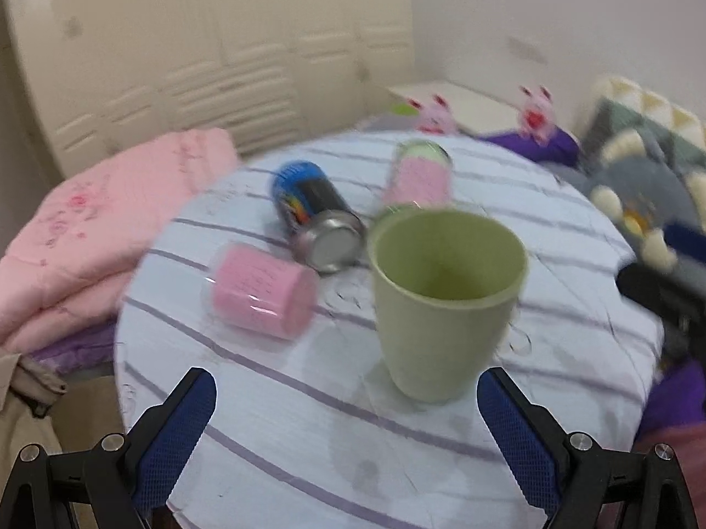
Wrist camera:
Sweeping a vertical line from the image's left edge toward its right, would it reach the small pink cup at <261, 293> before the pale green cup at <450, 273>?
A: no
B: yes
B
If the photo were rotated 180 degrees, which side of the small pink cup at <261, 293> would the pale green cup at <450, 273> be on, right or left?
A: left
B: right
A
